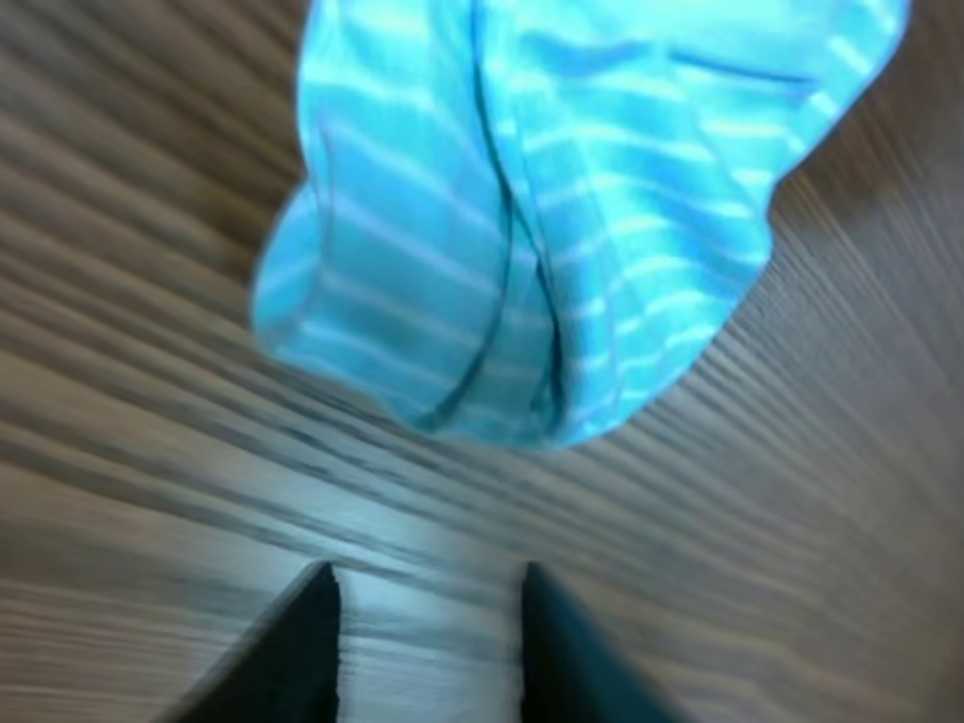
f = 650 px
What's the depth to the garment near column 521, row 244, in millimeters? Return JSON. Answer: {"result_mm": 114}
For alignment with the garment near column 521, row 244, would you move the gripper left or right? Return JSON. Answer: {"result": "right"}
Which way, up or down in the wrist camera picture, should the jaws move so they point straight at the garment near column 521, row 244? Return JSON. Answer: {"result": "up"}
